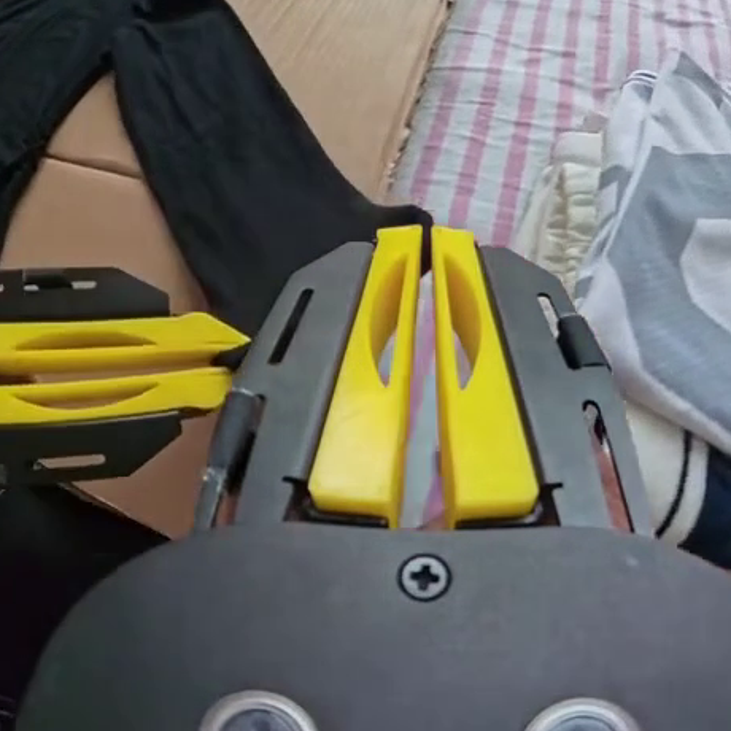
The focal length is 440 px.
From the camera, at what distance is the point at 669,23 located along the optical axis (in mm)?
369

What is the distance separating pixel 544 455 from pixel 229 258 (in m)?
0.33

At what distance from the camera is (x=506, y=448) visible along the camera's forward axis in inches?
2.72

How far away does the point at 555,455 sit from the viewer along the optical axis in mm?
67

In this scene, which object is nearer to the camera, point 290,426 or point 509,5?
point 290,426

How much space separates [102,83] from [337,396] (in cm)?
58.9

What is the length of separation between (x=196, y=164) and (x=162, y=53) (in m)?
0.20

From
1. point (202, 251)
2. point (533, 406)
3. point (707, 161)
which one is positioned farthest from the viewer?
point (202, 251)

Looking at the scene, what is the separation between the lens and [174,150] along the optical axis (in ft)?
1.25

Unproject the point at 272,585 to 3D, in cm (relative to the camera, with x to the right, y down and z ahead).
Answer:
(-1.2, 2.8, 5.4)

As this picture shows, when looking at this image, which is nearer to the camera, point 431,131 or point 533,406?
point 533,406

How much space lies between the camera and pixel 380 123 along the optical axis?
36.1cm

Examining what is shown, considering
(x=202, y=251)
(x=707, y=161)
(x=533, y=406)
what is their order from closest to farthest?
(x=533, y=406)
(x=707, y=161)
(x=202, y=251)

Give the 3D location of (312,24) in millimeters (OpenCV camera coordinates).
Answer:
(-71, -366, 393)

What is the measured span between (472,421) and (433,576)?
2.7cm

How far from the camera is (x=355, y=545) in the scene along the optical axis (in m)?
0.06

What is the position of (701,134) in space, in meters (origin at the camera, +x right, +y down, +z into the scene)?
(0.202, -0.126, 0.191)

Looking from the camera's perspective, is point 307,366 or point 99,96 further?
point 99,96

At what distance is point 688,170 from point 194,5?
1.913 feet

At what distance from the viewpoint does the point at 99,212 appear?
39.3 cm

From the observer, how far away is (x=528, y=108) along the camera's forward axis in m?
0.37

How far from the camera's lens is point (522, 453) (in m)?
0.07

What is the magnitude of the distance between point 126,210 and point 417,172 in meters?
0.29
